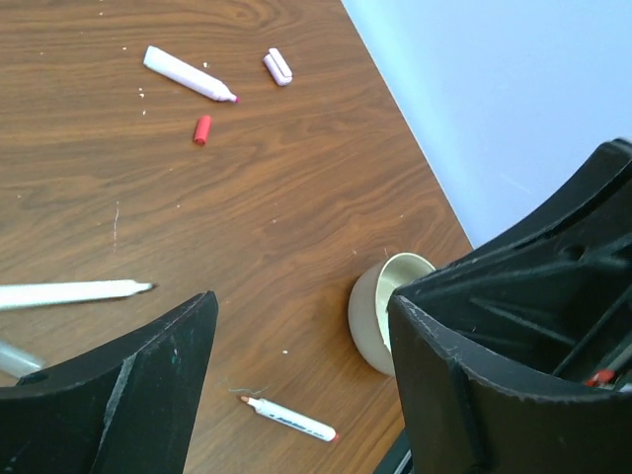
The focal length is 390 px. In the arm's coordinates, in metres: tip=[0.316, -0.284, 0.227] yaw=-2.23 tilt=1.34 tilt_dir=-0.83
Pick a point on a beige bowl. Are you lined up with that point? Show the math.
Beige bowl: pixel (371, 291)
Spot straight below the gripper: (148, 365)
Error right in the image ≈ 0.197 m
Error up in the image ≈ 0.084 m
Image right, in the arm's axes = (cos(yaw), sin(yaw)) = (cos(-2.23), sin(-2.23)) = (-0.612, -0.790)
Image up, in the arm's axes = (-sin(yaw), cos(yaw)) = (0.790, -0.612)
Move = error right × image right + error up × image up = 0.197 × (-0.612, -0.790) + 0.084 × (0.790, -0.612) = (-0.054, -0.207) m
Goal = tip + move = (0.316, -0.284) + (-0.054, -0.207) = (0.262, -0.491) m
Distance to move = √((-0.054)² + (-0.207)²) = 0.214 m
Lined up (within 0.02 m)? 0.214 ≥ 0.02, so no
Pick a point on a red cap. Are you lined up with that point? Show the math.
Red cap: pixel (202, 128)
Spot straight below the gripper: (148, 365)
Error right in the image ≈ 0.006 m
Error up in the image ≈ 0.232 m
Image right, in the arm's axes = (cos(yaw), sin(yaw)) = (cos(-2.23), sin(-2.23)) = (-0.612, -0.790)
Image up, in the arm's axes = (-sin(yaw), cos(yaw)) = (0.790, -0.612)
Move = error right × image right + error up × image up = 0.006 × (-0.612, -0.790) + 0.232 × (0.790, -0.612) = (0.180, -0.147) m
Goal = tip + move = (0.316, -0.284) + (0.180, -0.147) = (0.496, -0.431) m
Distance to move = √(0.180² + (-0.147)²) = 0.232 m
Lined up (within 0.02 m)? 0.232 ≥ 0.02, so no
